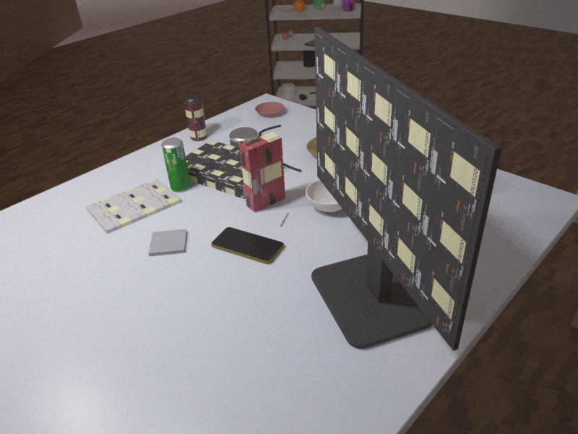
(1) What's the distance from my viewpoint to the phone at (248, 245)?
Solution: About 1.12 meters.
(2) how far apart the surface at (192, 163) and the tile at (167, 242)
Solution: About 0.31 meters.
(3) Are the camera and the tile at (167, 242) separated by more than 0.5 meters? Yes or no?
Solution: Yes.
(4) Looking at this photo, is the bowl at (269, 108) or the box at (263, 171) farther from where the picture was taken?
Solution: The bowl.
(5) What is the depth value of the surface at (229, 180)?
Solution: About 1.30 meters.
(6) Which is closer: the surface at (183, 276), the surface at (233, 186)?
Solution: The surface at (183, 276).
(7) Okay, the surface at (220, 122) versus the surface at (279, 160): which one's closer to the camera?
Solution: The surface at (279, 160).
